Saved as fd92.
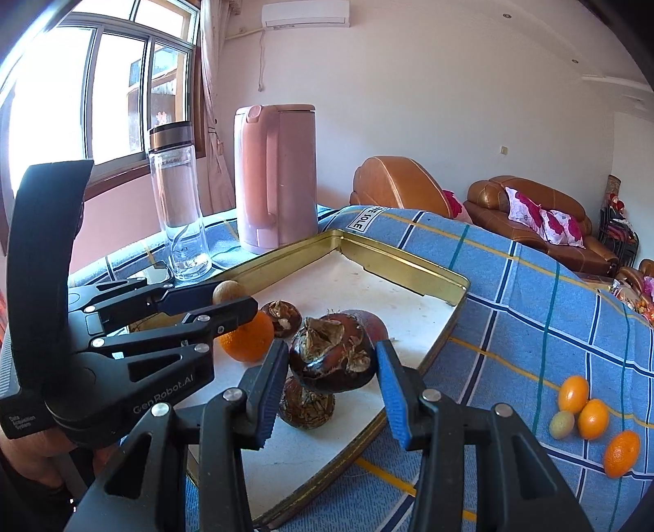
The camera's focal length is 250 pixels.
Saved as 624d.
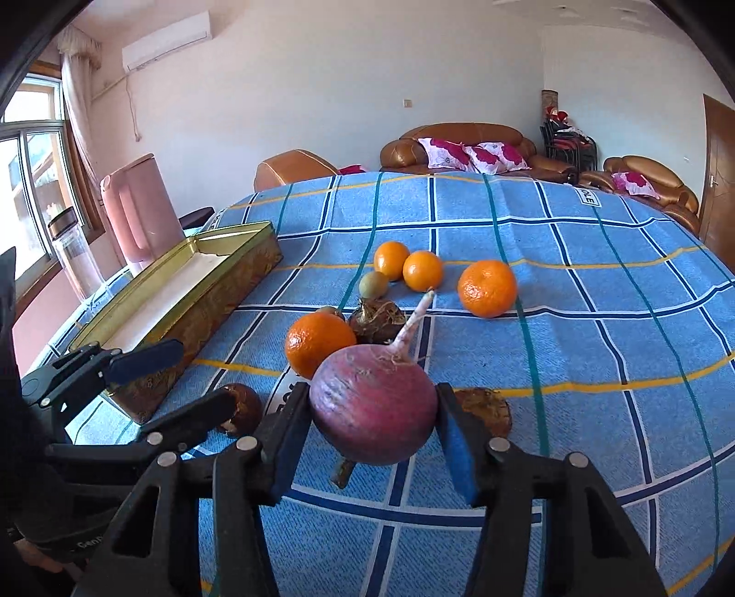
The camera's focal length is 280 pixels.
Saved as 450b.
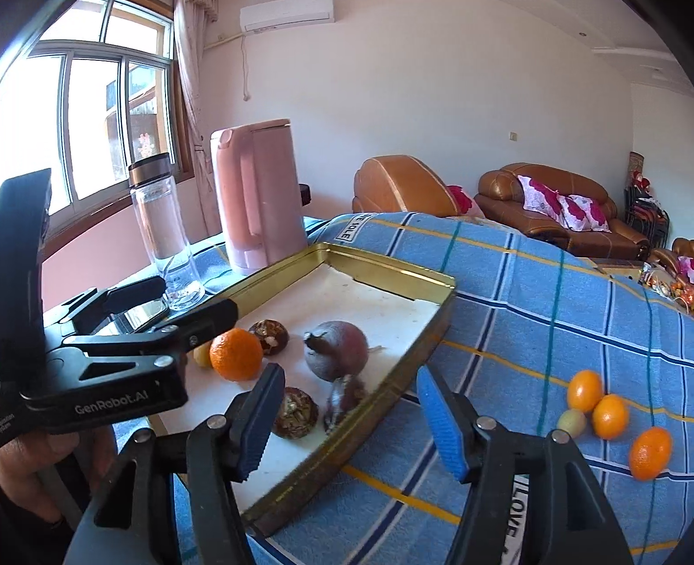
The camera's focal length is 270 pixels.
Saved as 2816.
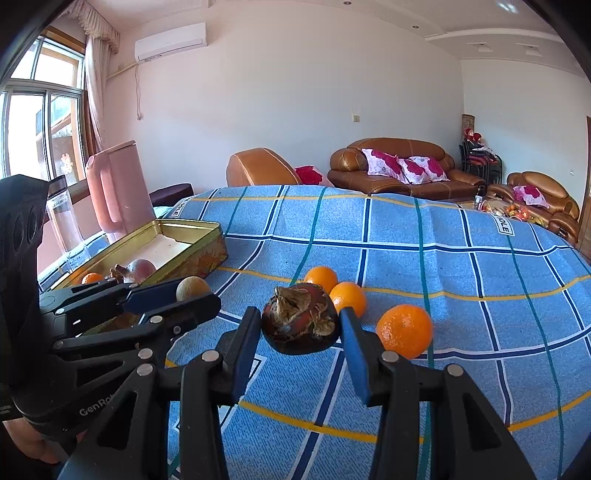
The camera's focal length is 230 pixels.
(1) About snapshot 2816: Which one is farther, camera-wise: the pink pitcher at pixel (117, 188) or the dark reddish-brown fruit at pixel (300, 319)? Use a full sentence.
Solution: Of the pink pitcher at pixel (117, 188) and the dark reddish-brown fruit at pixel (300, 319), the more remote from the camera is the pink pitcher.
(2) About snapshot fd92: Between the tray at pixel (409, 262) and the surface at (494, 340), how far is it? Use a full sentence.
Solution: The tray at pixel (409, 262) lies at a distance from the surface at (494, 340) of about 13.8 cm.
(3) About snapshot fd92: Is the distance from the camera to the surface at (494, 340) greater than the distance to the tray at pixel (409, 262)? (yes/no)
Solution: no
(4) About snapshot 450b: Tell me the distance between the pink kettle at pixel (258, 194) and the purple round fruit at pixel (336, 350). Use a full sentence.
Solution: In the real scene, the pink kettle at pixel (258, 194) and the purple round fruit at pixel (336, 350) are separated by 25.2 cm, point to point.
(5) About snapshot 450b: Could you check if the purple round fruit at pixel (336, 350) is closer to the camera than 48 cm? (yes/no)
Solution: yes
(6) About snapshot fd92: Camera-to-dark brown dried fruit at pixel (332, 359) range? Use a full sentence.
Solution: The dark brown dried fruit at pixel (332, 359) has a depth from the camera of 10.8 cm.
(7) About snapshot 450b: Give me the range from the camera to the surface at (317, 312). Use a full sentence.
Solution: The range from the camera to the surface at (317, 312) is 30.5 cm.
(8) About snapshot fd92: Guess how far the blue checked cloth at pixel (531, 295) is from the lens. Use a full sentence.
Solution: Measured from the camera, the blue checked cloth at pixel (531, 295) is 24.5 cm away.
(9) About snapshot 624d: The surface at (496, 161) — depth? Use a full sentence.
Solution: The surface at (496, 161) appears at a camera distance of 215.9 cm.
